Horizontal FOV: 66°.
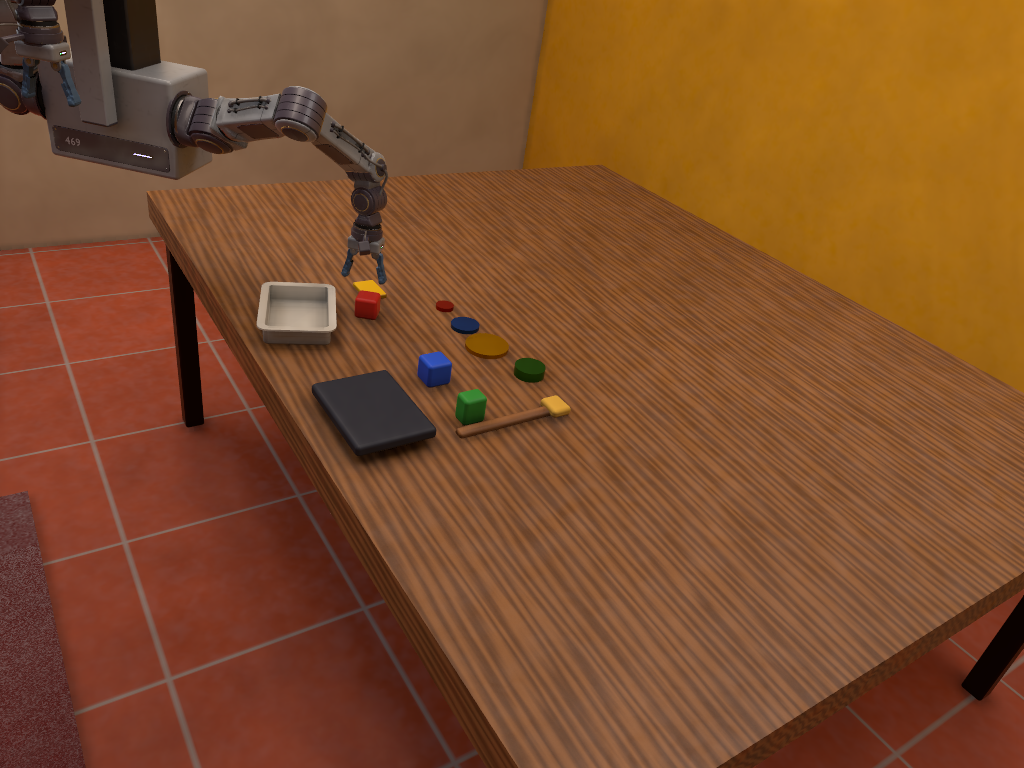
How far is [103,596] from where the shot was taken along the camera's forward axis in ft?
6.71

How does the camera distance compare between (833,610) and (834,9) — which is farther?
(834,9)

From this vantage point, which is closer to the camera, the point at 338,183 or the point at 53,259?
the point at 338,183

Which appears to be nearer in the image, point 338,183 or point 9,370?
point 338,183

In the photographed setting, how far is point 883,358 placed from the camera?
205.2cm

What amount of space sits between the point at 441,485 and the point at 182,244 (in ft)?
3.63

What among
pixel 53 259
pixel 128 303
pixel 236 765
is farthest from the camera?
pixel 53 259

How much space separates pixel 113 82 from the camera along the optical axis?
161.7 centimetres

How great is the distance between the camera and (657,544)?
1329 mm

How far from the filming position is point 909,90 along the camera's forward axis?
2.80 meters

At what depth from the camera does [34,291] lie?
10.715 feet

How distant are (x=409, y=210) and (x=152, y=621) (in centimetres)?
136.1

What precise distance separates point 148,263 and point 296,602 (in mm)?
2171

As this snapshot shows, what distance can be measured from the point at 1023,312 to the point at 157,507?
9.280ft

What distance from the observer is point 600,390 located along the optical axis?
171.8 centimetres

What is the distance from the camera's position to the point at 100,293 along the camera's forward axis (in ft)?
10.92

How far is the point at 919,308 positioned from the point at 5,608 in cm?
303.8

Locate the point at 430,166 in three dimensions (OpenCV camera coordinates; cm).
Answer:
(-46.2, -123.4, 448.2)

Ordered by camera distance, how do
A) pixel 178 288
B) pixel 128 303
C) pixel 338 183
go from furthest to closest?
pixel 128 303, pixel 338 183, pixel 178 288

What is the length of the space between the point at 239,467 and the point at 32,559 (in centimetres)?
62.7

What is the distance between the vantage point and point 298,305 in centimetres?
183.4

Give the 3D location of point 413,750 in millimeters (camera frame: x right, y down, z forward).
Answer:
(-226, 841, 1812)

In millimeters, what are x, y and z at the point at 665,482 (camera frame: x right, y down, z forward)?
(287, 184, 1476)
